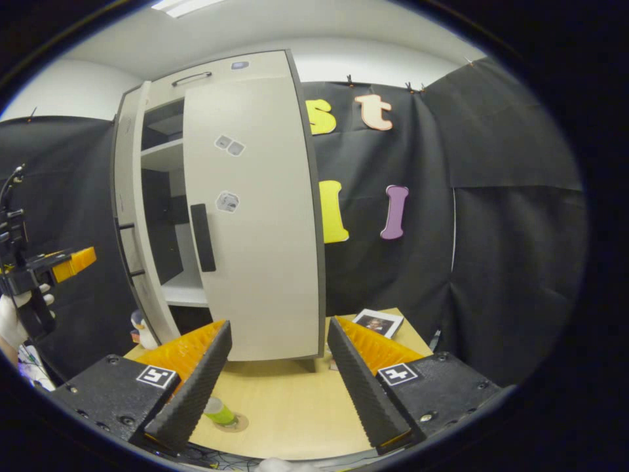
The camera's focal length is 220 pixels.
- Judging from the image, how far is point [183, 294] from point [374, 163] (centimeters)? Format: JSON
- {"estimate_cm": 96.8}
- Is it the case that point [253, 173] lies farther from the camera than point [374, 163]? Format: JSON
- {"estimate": false}
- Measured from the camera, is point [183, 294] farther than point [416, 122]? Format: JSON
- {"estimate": false}
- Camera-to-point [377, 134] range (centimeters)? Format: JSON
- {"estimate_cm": 87.4}
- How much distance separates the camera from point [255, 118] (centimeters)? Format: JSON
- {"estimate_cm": 35.4}
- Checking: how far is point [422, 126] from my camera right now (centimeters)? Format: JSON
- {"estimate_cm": 83.2}
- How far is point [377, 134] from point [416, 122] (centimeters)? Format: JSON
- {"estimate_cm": 25.6}
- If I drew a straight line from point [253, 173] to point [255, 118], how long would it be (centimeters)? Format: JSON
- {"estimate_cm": 13.8}
